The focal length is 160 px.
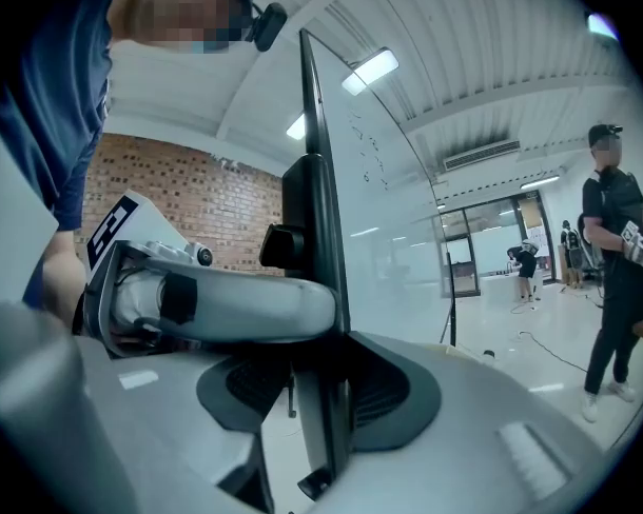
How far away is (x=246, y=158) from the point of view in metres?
1.510

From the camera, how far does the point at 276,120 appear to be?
1352 mm

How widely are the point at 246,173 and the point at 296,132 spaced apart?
0.691 m

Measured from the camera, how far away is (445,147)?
5.588 ft

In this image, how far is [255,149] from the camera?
160.5cm

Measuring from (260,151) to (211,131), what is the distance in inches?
24.19

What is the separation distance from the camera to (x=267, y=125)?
1.389 meters

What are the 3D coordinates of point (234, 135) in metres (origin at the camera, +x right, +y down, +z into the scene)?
(-0.954, -1.326, 1.363)

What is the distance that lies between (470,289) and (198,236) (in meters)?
5.446

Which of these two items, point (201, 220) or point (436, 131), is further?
point (436, 131)

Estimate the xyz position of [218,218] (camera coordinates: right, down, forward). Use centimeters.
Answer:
(-92.0, -34.4, 126.8)

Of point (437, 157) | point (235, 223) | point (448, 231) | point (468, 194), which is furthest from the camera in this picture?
point (448, 231)

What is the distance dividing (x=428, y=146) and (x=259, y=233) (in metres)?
2.547

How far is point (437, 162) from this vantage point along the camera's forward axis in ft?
6.731

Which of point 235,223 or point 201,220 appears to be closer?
point 201,220

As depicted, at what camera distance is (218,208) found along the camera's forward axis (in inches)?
50.14

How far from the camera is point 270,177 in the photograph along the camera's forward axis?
67.91 inches

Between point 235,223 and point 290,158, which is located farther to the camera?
point 290,158

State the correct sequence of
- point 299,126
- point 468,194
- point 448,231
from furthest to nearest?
point 448,231, point 468,194, point 299,126

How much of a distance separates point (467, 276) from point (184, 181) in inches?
219.55

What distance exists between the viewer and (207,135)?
118.8 centimetres

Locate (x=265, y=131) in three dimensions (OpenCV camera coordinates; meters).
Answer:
(-0.634, -1.403, 1.451)

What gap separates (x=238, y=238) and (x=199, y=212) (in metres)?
0.417
